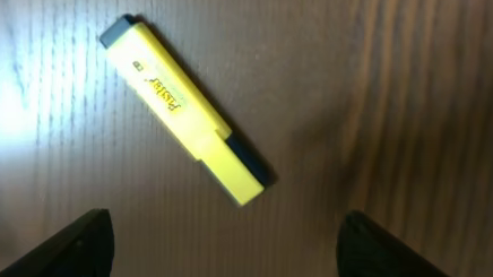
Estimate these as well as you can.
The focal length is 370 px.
how big is the yellow highlighter located at (x=149, y=70) lengthwise
Measure in inches. Just the number.
=> 4.5
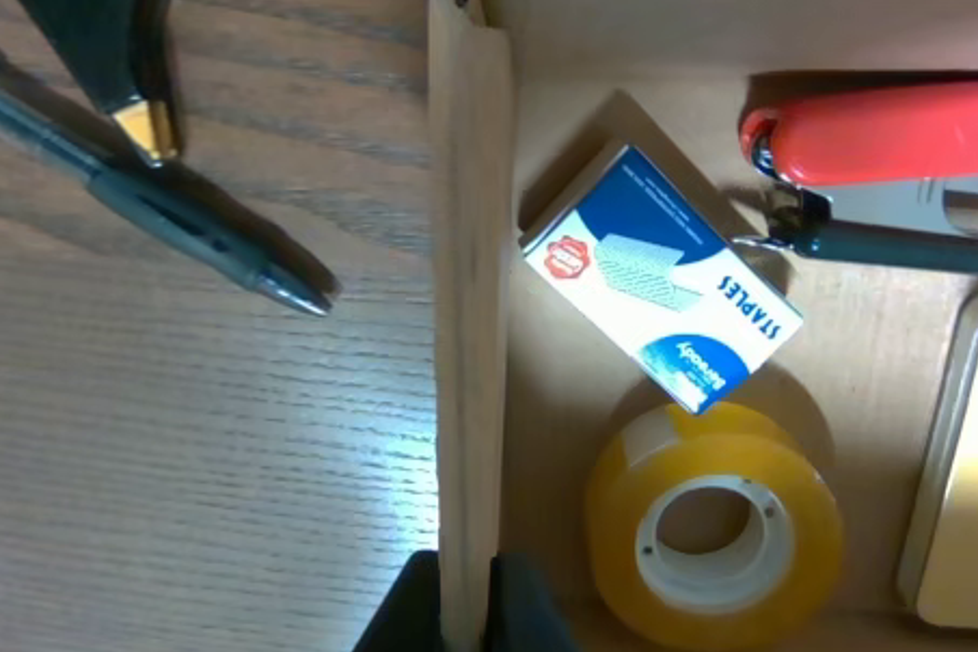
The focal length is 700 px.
how big is the box located at (x=622, y=247) lengthwise
Measure in inches. Just the number.
=> 2.0
